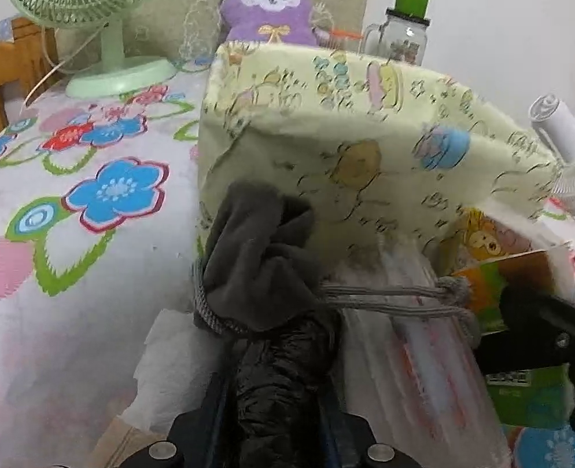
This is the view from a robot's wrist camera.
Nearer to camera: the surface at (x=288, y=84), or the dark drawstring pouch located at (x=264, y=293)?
dark drawstring pouch located at (x=264, y=293)
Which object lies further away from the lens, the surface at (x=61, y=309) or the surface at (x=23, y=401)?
surface at (x=61, y=309)
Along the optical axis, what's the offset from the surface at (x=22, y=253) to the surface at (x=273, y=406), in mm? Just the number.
-103
